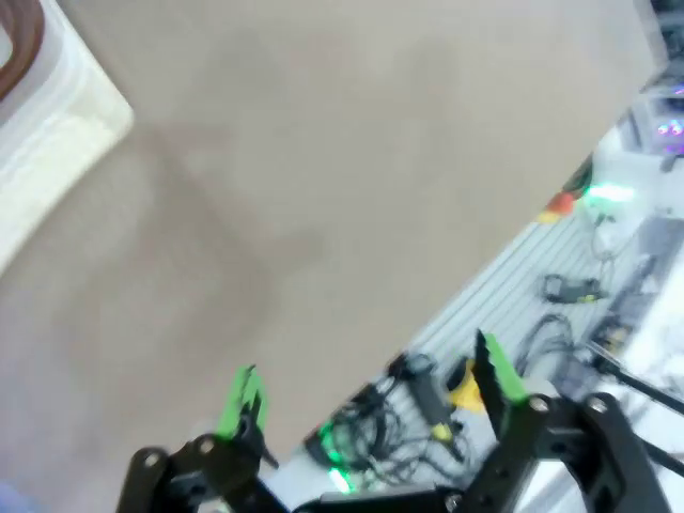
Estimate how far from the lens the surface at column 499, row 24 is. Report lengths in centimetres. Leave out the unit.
35.4
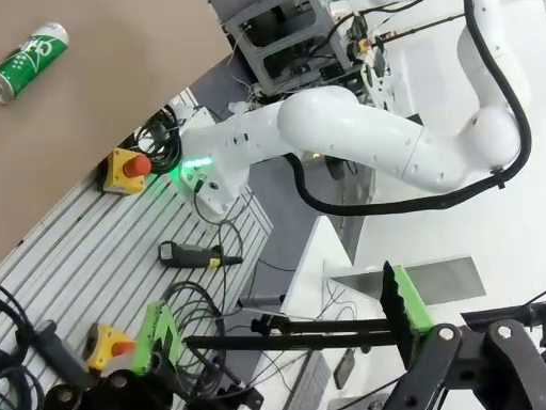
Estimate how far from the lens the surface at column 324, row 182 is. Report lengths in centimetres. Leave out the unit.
350.9
